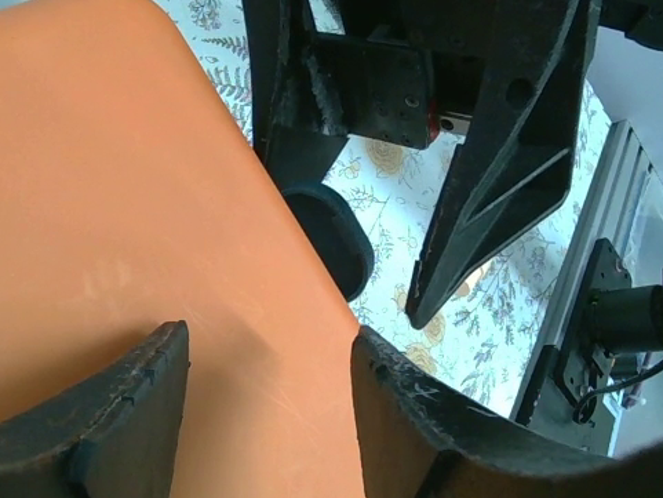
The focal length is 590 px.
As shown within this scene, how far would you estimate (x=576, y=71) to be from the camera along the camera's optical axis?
18.2 cm

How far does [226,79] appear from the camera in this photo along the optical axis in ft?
1.237

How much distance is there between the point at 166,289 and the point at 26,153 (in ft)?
0.153

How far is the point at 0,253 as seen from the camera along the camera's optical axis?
0.407 feet

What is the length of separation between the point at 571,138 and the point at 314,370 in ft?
0.366

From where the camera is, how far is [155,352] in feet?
0.382

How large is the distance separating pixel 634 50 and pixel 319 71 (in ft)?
2.118

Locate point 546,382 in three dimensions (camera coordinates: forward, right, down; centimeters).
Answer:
(54.1, 18.8, 11.9)

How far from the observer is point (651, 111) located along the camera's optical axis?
784 millimetres

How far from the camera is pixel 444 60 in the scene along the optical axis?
0.228m

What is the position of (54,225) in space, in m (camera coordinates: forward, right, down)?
(0.133, -0.065, -0.006)

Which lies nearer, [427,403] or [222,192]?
[427,403]

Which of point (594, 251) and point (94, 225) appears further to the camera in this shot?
point (594, 251)

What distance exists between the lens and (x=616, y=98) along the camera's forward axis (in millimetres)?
789

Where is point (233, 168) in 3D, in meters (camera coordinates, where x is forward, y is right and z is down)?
(0.172, -0.029, -0.023)

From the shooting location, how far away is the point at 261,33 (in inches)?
8.33

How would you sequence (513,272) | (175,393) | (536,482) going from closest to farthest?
(536,482)
(175,393)
(513,272)

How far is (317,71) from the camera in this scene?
230 mm

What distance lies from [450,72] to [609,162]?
0.586m

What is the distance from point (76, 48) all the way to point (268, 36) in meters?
0.081

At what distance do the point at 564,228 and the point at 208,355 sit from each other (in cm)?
55.8

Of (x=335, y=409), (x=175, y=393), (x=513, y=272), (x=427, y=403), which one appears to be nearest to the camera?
(x=427, y=403)

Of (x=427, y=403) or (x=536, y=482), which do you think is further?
(x=427, y=403)
